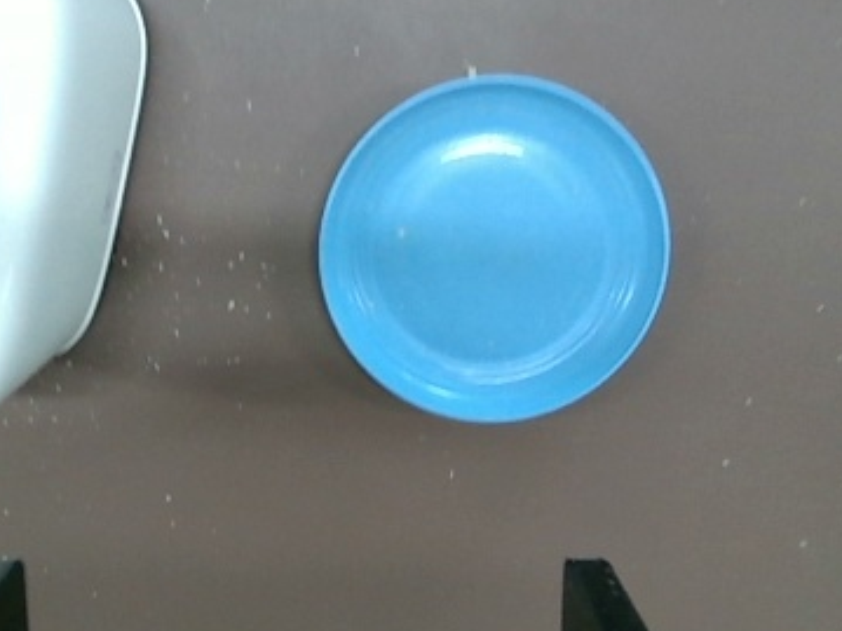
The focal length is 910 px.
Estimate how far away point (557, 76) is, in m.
0.524
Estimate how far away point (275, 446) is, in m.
0.553
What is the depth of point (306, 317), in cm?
54.1
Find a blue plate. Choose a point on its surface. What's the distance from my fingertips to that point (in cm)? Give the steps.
Where the fingertips would meet: at (298, 579), depth ≈ 16.4 cm
Blue plate: at (496, 226), depth ≈ 52.9 cm
Forward = object depth - fingertip depth = 52.9 - 16.4 = 36.5 cm
Right of the fingertips ≈ 9.2 cm
Down from the fingertips ≈ -6.8 cm
Total distance = √(forward² + right² + down²) = √(36.5² + 9.2² + (-6.8)²) = 38.3 cm
